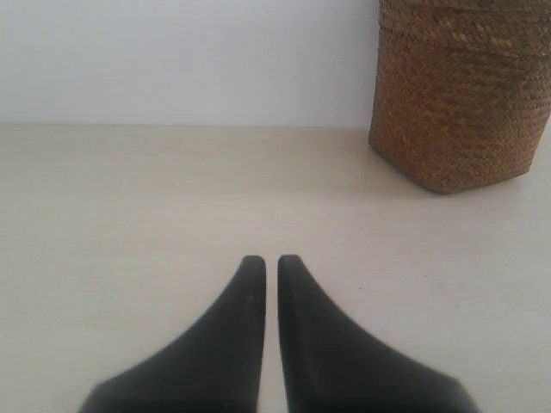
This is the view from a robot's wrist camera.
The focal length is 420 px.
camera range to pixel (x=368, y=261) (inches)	16.6
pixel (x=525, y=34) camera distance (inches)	15.5
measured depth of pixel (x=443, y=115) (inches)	18.3
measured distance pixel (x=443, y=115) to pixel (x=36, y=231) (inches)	17.6
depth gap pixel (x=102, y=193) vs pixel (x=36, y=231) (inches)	2.7
